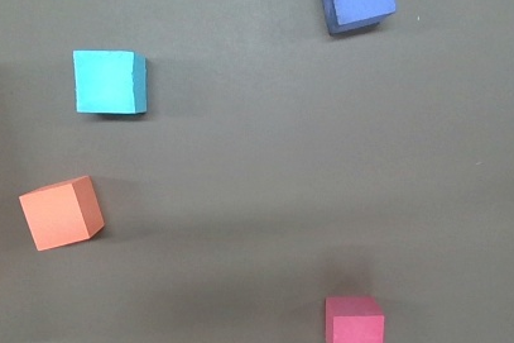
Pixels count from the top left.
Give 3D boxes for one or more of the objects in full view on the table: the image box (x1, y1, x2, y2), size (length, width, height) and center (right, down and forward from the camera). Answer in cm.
- blue cube: [73, 51, 146, 114]; [6.5, 5.9, 6.0]; [-14.9, -9.2, 53.1] cm
- orange cube: [20, 176, 105, 251]; [6.6, 6.4, 6.2]; [-21.1, 4.2, 54.7] cm

